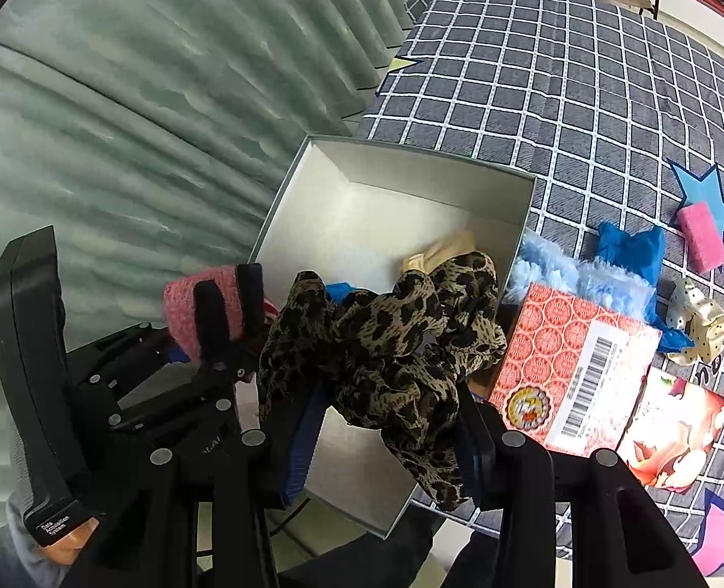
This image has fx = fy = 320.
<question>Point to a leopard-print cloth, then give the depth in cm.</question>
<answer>(391, 340), 8 cm</answer>
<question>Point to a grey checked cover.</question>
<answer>(562, 95)</answer>
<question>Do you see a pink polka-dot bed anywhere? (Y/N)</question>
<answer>N</answer>
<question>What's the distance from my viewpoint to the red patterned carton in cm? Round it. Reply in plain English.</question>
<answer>Maybe 12 cm.</answer>
